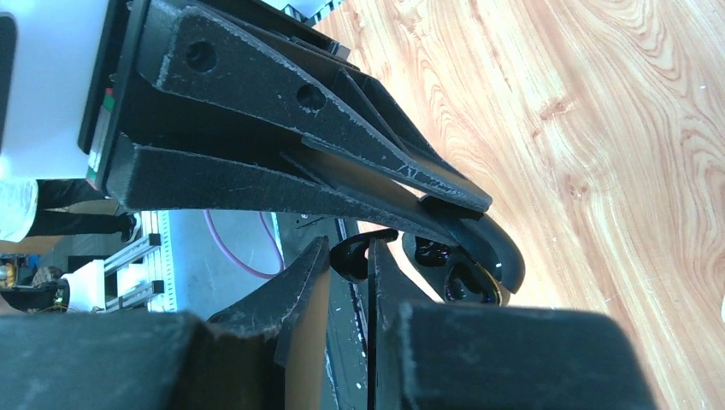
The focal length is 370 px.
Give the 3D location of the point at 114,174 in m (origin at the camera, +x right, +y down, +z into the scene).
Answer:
(-0.066, -0.008, 0.098)

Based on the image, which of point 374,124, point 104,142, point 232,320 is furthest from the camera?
point 374,124

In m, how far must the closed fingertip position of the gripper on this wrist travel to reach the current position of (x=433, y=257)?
0.039

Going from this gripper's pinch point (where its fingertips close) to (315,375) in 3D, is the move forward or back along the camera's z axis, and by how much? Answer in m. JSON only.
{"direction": "back", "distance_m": 0.040}

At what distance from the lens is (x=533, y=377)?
3.0cm

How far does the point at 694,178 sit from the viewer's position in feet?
1.061

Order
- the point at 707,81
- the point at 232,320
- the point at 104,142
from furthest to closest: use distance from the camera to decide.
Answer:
the point at 707,81 > the point at 104,142 > the point at 232,320

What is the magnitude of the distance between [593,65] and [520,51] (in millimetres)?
80

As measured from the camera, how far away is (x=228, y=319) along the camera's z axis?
0.221 ft

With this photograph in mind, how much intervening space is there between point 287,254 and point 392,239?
476 mm

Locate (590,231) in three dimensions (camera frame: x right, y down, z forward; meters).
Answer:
(0.232, 0.028, 0.365)

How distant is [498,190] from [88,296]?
1.019 meters

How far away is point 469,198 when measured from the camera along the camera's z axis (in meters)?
0.138

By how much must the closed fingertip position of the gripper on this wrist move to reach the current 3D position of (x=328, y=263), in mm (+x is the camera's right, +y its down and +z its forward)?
(-5, 5, -10)

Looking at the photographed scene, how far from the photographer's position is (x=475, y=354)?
0.031 m

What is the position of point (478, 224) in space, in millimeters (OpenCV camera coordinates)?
(46, 8, 141)

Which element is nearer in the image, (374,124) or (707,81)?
(374,124)

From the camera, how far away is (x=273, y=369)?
0.061 metres

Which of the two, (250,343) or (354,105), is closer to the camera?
(250,343)

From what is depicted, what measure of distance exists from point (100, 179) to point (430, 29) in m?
0.489

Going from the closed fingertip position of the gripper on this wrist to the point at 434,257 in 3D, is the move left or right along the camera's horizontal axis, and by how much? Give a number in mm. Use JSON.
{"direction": "right", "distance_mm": 38}

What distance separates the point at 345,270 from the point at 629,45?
39.8cm

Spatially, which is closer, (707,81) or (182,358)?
(182,358)

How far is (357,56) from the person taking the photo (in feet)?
1.860

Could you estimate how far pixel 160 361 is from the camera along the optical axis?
3.4 cm

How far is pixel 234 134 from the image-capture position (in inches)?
4.78
